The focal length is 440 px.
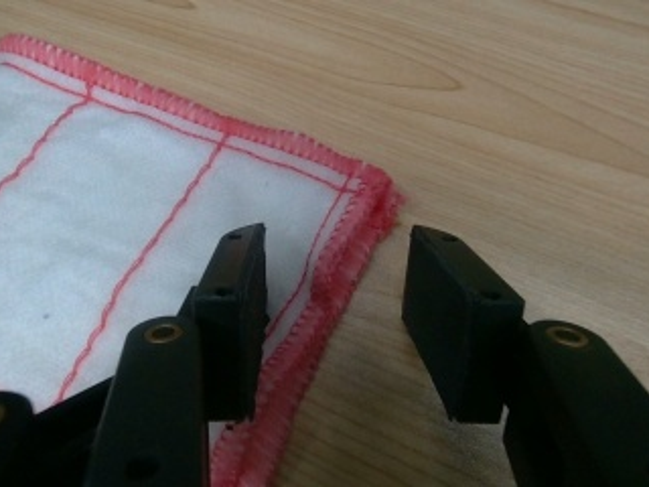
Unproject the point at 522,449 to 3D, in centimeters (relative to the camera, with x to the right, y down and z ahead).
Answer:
(3.0, 3.2, 6.9)

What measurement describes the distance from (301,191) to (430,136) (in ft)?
0.141

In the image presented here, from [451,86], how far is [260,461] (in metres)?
0.120

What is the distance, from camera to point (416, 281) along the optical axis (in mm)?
89

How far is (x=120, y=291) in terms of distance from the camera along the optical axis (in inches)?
4.41

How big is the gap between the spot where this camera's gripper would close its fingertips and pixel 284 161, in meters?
0.037

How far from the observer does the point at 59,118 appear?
0.436ft

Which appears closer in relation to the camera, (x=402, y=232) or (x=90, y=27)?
(x=402, y=232)

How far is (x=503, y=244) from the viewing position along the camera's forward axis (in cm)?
12.0

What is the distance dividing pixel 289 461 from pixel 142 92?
0.116 meters

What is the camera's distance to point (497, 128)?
5.33 inches

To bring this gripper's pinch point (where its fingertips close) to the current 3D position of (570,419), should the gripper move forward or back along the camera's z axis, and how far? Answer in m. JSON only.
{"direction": "back", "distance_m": 0.058}

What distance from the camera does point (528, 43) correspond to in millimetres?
150

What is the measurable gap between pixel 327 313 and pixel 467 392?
0.142 feet

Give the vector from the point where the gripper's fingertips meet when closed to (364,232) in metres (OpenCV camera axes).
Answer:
(0.010, -0.009, 0.006)

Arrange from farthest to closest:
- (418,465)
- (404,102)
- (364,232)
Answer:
(404,102), (364,232), (418,465)

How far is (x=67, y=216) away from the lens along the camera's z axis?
12.1 cm

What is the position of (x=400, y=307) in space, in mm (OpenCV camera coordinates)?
(19, 16, 113)

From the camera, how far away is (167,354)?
2.43 inches

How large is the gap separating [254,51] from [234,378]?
0.116 m

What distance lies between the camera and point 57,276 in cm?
11.3

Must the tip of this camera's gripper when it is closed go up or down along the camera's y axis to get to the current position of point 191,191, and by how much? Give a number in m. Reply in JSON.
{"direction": "up", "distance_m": 0.021}

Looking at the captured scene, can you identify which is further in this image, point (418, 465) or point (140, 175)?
point (140, 175)

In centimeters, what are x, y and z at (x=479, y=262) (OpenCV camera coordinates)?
(2.7, 0.3, 7.9)

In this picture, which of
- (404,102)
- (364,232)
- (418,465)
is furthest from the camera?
(404,102)

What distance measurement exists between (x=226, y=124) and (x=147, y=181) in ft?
0.097

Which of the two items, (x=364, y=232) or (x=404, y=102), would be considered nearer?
(x=364, y=232)
